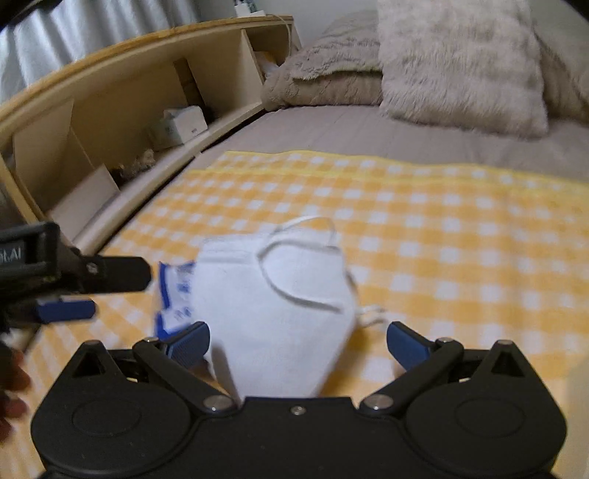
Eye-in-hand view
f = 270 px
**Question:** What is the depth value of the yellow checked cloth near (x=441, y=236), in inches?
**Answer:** The yellow checked cloth near (x=441, y=236) sits about 9.3 inches away.

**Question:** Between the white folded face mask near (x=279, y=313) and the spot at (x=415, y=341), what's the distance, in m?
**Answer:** Somewhere around 0.088 metres.

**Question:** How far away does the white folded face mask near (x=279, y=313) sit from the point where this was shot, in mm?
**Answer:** The white folded face mask near (x=279, y=313) sits about 164 millimetres away.

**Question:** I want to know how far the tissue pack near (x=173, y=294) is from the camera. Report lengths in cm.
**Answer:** 18.9 centimetres.

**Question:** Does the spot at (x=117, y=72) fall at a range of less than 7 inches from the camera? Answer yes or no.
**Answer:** No.

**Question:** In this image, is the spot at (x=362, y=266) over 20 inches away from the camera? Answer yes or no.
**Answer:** No.

